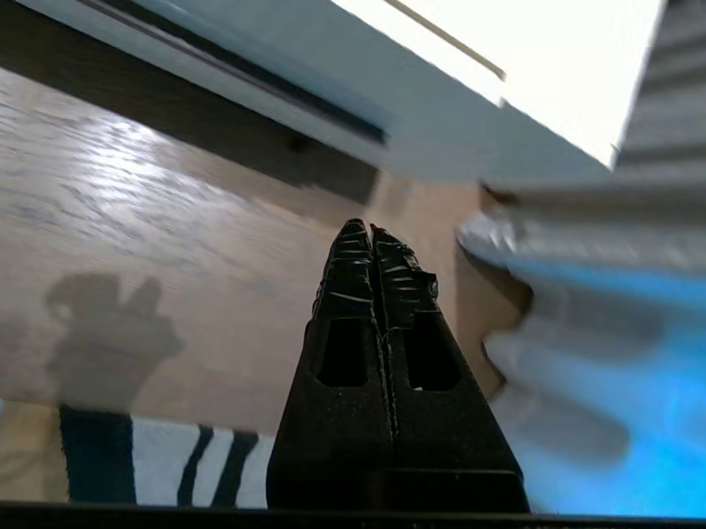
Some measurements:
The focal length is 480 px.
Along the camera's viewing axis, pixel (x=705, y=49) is 64.9cm out.
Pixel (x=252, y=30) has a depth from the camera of 37.0cm.
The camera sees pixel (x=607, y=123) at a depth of 42.8cm.
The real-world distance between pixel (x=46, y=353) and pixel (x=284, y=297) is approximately 34.2cm.
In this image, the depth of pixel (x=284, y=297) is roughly 75.8cm.
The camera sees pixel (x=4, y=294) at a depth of 57.7cm.
